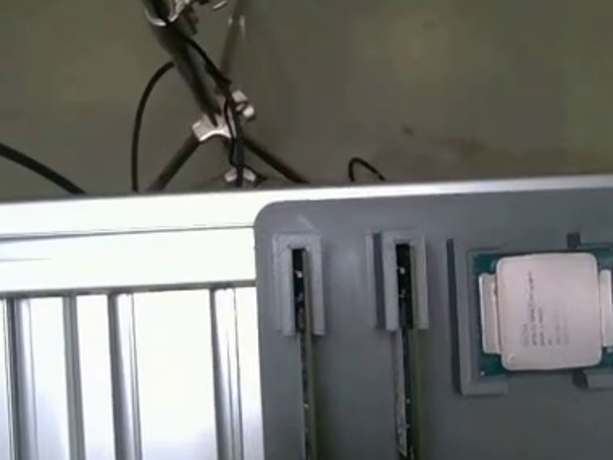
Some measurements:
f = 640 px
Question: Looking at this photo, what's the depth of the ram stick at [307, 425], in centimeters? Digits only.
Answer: 23

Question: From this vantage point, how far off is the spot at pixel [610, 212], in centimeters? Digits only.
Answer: 25

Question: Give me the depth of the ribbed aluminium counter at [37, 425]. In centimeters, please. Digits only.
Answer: 24

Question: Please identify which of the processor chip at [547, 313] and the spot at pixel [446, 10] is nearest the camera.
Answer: processor chip at [547, 313]

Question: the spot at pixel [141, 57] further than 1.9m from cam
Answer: nope

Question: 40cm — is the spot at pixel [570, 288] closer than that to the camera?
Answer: yep

